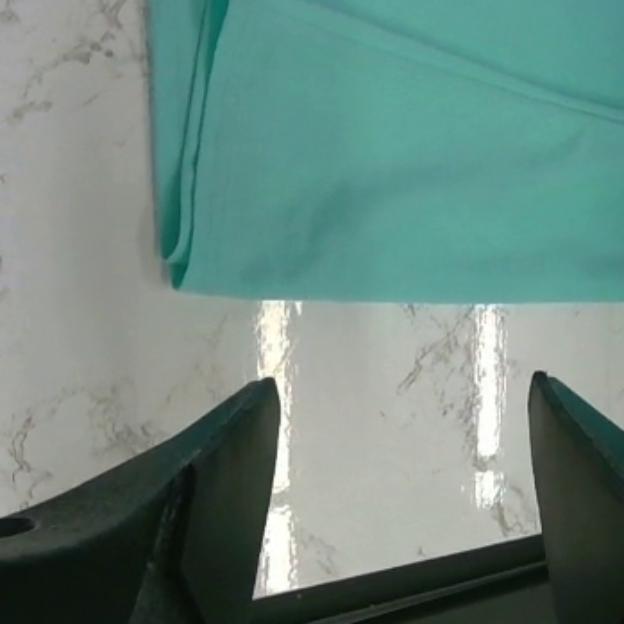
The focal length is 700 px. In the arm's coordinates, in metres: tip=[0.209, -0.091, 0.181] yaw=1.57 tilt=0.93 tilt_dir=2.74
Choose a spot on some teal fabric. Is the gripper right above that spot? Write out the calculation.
Teal fabric: pixel (440, 86)
Going straight down, the gripper lands at: (218, 333)
Offset right in the picture ≈ 0.110 m
Offset up in the picture ≈ 0.117 m
Picture right, in the arm's axes = (cos(yaw), sin(yaw)) = (cos(1.57), sin(1.57)) = (0.001, 1.000)
Picture up, in the arm's axes = (-sin(yaw), cos(yaw)) = (-1.000, 0.001)
Move = offset right × picture right + offset up × picture up = 0.110 × (0.001, 1.000) + 0.117 × (-1.000, 0.001) = (-0.117, 0.110) m
New position = tip + move = (0.209, -0.091) + (-0.117, 0.110) = (0.092, 0.019) m
Length of the move = √((-0.117)² + 0.110²) = 0.161 m
Lined up (within 0.02 m)? 0.161 ≥ 0.02, so no
